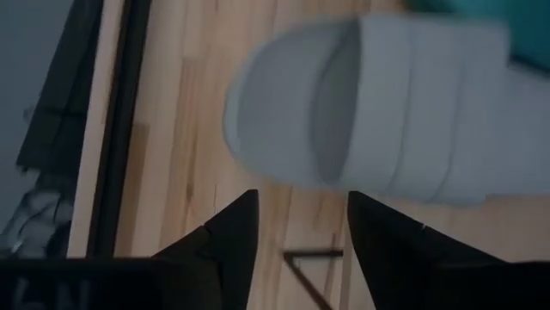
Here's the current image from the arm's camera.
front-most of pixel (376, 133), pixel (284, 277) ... pixel (376, 133)
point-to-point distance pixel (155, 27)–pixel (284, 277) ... 311 mm
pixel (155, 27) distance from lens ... 284 mm
